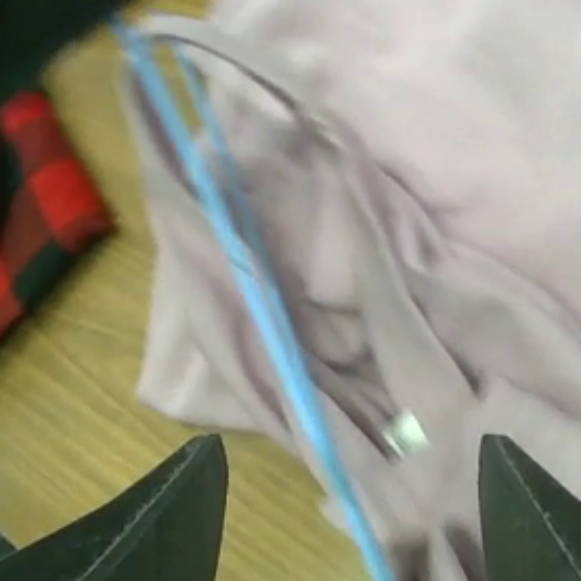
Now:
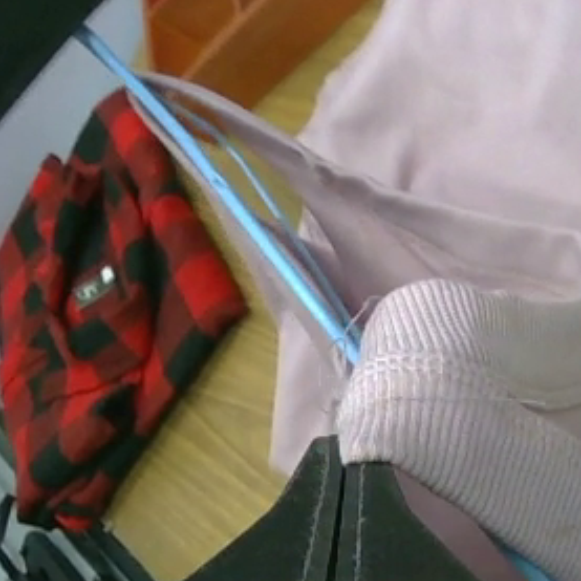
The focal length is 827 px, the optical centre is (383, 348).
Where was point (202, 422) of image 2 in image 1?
[53, 347]
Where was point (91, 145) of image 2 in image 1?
out of view
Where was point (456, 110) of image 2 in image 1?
[372, 36]
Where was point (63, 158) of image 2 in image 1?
out of view
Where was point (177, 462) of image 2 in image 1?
[19, 389]
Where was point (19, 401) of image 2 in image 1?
out of view
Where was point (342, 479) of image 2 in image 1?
on the gripper
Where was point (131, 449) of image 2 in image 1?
out of view
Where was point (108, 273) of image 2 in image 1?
out of view
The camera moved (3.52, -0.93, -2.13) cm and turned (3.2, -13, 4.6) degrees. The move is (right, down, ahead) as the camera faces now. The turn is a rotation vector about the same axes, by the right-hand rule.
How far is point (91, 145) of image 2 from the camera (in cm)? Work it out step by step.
Same point in image 1: out of view, so can't triangulate
Estimated depth ≈ 62.8 cm
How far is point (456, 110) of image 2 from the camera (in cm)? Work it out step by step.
Same point in image 1: (372, 36)
Lens distortion: small
Corrected for the turn = (372, 36) rotated by (-3.2, 13, -4.6) degrees = (537, 77)
Parallax in x = 537 − 456 = 81 px
Pixels from centre = 537 − 383 = 154 px
Depth = (focal length × move right − pixels from centre × move ahead) ÷ parallax = (827 × 3.52 − 154 × (-2.13)) ÷ 81 = (2911.04 − (-328.02)) ÷ 81 = 3239.06 ÷ 81 = 40.0 cm
